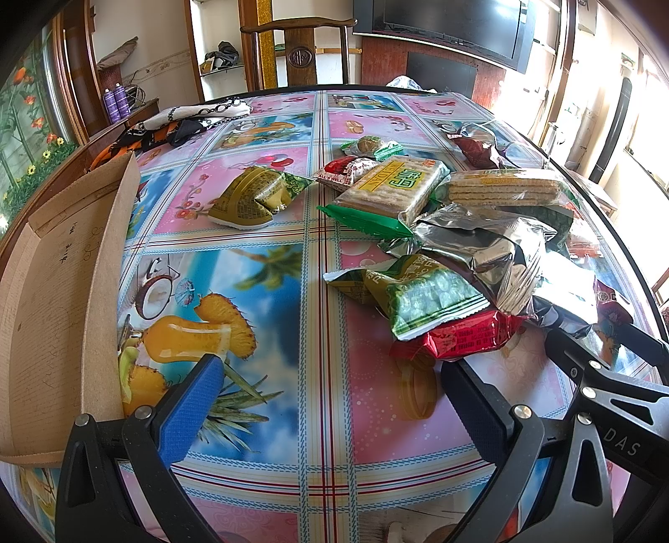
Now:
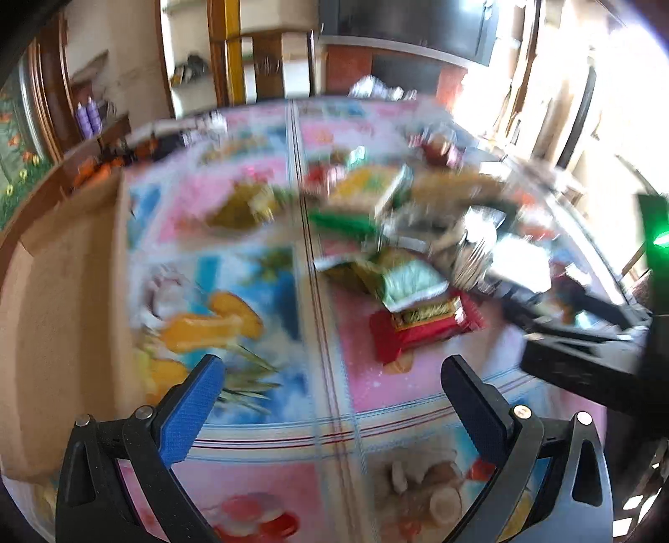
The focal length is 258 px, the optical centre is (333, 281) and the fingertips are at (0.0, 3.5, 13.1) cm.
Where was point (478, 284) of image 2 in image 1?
[526, 309]
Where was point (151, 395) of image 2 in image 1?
[127, 405]
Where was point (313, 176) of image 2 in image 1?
[337, 168]
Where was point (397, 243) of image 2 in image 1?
[428, 251]
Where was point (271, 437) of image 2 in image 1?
[252, 478]
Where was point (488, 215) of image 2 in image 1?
[537, 226]
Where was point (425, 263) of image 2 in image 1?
[460, 278]
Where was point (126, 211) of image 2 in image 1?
[131, 195]
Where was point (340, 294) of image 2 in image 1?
[350, 311]
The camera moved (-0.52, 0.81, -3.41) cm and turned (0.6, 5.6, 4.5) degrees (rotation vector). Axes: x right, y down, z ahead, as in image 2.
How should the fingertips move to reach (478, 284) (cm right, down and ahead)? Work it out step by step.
In image 1: (526, 309)
Lens distortion: too large to triangulate
Depth by eye ≈ 15.2 cm
Right of the camera ≈ 9.7 cm
Down from the camera ≈ 0.2 cm
From the fingertips = (right, down, depth) − fingertips = (9.7, 0.2, 15.2) − (0.0, 3.5, 13.1) = (9.7, -3.3, 2.1) cm
Between the fingers? no
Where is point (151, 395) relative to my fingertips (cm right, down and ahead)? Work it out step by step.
In image 1: (127, 405)
Lens distortion: too large to triangulate
Depth by eye ≈ 11.8 cm
Right of the camera ≈ -11.2 cm
Down from the camera ≈ 7.1 cm
From the fingertips = (right, down, depth) − fingertips = (-11.2, 7.1, 11.8) − (0.0, 3.5, 13.1) = (-11.2, 3.6, -1.3) cm
Between the fingers? no
